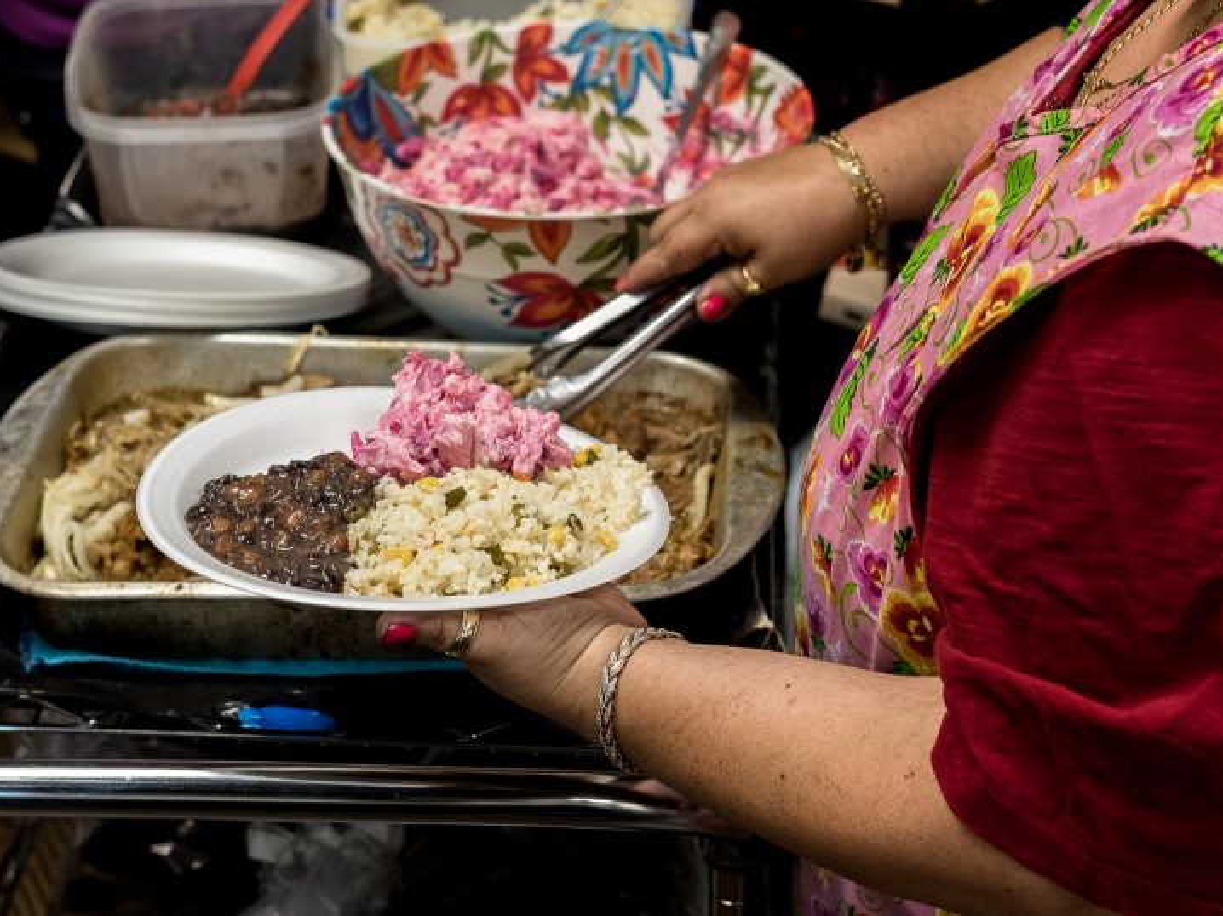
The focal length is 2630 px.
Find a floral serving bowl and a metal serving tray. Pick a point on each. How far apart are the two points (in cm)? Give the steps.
Floral serving bowl: pixel (518, 82), depth ~ 161.5 cm
Metal serving tray: pixel (263, 361), depth ~ 146.9 cm
Offset in the image plane ~ 22.1 cm
Depth offset = 161.5 - 146.9 = 14.6 cm
Total distance = sqrt(offset in the image plane**2 + depth offset**2) = sqrt(22.1**2 + 14.6**2) = 26.5 cm
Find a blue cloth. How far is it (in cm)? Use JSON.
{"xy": [215, 668], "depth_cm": 128.9}
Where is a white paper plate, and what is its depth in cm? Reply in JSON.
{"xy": [305, 440], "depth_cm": 131.5}
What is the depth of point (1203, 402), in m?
0.979
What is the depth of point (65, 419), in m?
1.426
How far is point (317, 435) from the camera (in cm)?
131.8
